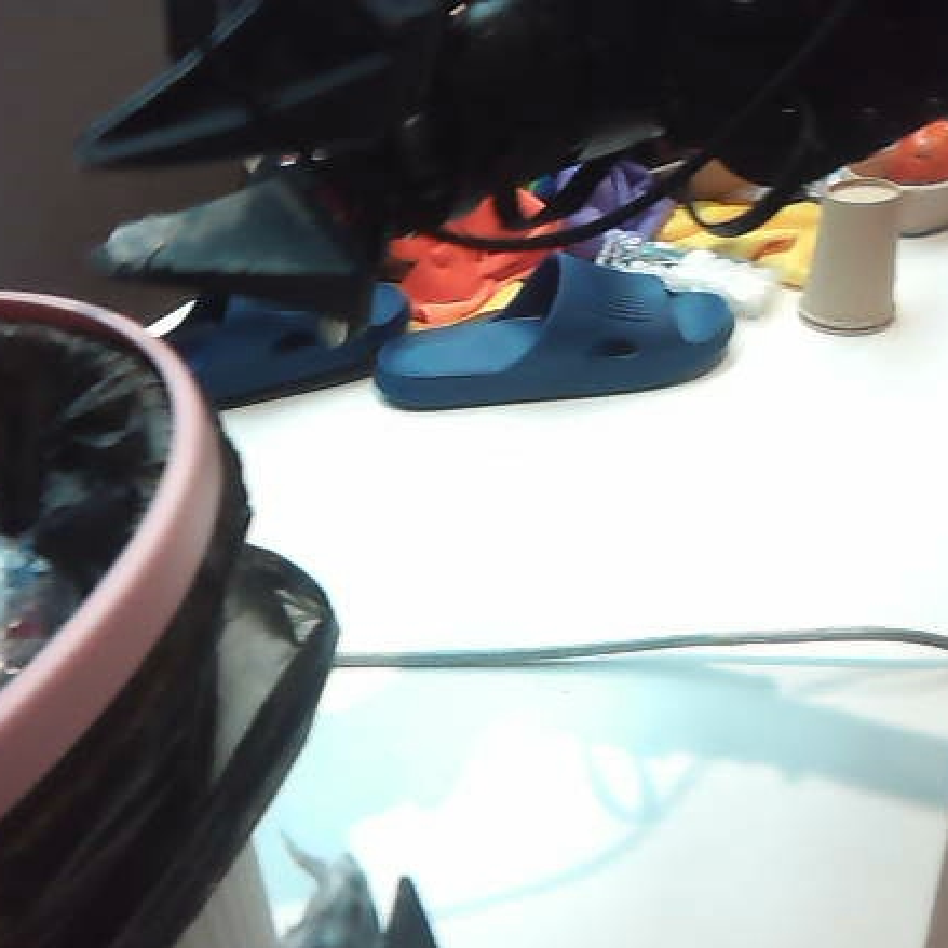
Q: If this photo were rotated a full 360 degrees, would the dark blue slipper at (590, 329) end up to the left or right of the paper cup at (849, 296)?
A: Left
Q: If the paper cup were spun around to face directly away from the dark blue slipper, which side of the picture would it be facing, right or left?
A: Right
